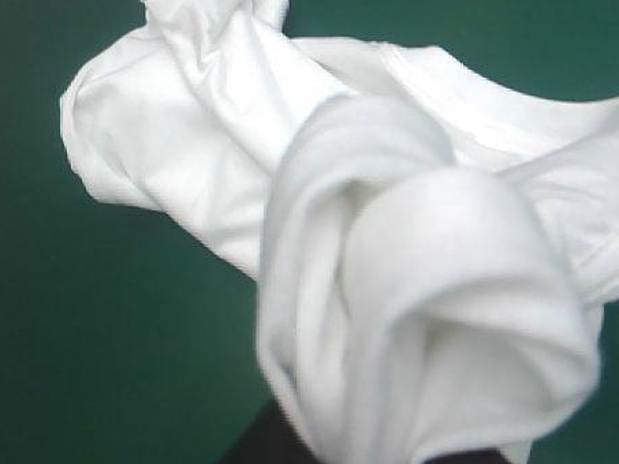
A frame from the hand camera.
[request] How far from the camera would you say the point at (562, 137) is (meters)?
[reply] 0.286 m
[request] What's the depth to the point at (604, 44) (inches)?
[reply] 11.6 in
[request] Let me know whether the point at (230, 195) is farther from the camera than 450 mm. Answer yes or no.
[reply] no
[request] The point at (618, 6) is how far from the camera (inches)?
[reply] 11.6 in
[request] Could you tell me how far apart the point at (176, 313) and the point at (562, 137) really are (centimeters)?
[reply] 23.2 cm
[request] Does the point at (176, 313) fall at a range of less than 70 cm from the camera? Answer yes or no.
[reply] yes
